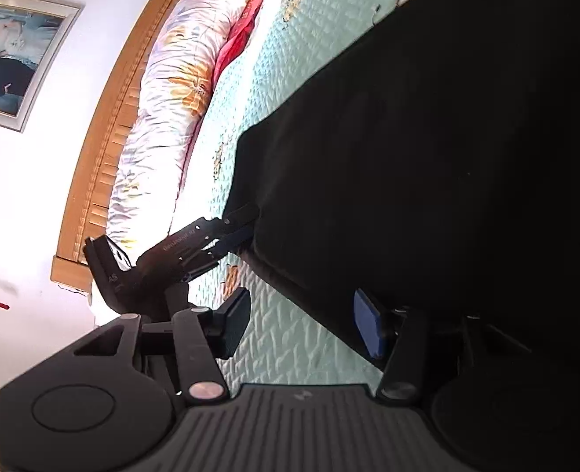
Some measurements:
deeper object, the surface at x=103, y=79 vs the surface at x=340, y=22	The surface at x=103, y=79
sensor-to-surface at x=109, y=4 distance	1.24m
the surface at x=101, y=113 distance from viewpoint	1.22m
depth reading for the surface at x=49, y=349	1.29m
